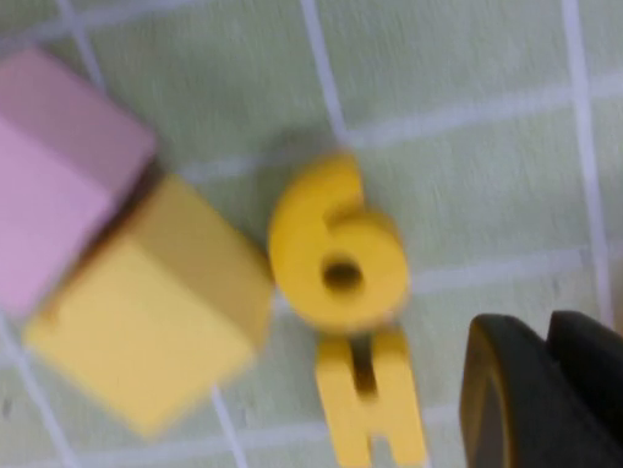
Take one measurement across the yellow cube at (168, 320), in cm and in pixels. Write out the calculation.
Actual size ≈ 3.8 cm
Edges: (94, 252), (229, 376)
Size in pixels = √((229 - 94)² + (376 - 252)²) = 183 px
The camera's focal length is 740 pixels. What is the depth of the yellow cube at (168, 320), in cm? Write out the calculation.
Depth = focal length · actual size / size in pixels = 740 · 3.8 / 183 = 15.4 cm
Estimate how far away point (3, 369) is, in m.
0.209
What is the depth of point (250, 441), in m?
0.209
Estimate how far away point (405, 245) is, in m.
0.181
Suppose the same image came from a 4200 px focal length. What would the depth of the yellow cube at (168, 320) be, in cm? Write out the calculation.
Depth = focal length · actual size / size in pixels = 4200 · 3.8 / 183 = 87.2 cm
